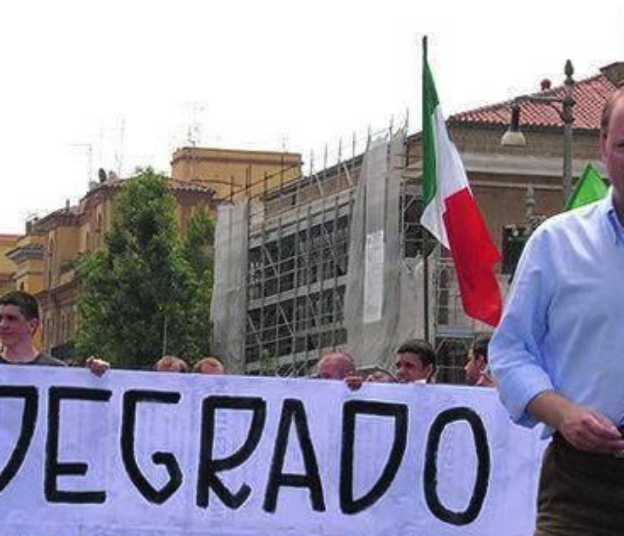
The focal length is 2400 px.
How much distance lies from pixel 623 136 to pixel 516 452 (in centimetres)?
643

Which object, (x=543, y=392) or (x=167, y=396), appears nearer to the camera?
(x=543, y=392)

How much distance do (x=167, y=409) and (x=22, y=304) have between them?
38.4 inches

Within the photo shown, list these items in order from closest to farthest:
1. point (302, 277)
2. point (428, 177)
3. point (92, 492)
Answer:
1. point (92, 492)
2. point (428, 177)
3. point (302, 277)

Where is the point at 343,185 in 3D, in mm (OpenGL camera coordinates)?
(925, 2438, -71368)

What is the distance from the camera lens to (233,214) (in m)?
79.3

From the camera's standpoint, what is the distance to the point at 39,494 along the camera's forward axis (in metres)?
11.2

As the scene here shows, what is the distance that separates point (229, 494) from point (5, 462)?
3.53 ft

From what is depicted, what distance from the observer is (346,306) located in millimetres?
60150

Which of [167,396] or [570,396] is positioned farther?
[167,396]

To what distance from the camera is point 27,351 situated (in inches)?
463

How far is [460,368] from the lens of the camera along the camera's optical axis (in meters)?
61.0

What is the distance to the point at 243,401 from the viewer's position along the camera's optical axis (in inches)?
452

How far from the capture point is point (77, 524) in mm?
11167

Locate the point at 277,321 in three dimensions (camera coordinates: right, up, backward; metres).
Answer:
(-1.08, -1.66, -74.61)

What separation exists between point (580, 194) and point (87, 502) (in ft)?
21.2

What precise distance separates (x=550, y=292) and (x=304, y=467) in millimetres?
6120

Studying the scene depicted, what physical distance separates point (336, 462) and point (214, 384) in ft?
2.28

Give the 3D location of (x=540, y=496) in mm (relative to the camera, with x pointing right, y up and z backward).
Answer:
(521, -522, -5512)

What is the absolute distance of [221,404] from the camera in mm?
11484

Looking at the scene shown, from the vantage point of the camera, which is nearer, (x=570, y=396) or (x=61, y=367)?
(x=570, y=396)

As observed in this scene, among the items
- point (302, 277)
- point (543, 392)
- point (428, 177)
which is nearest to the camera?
point (543, 392)

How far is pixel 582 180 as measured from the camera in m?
17.0
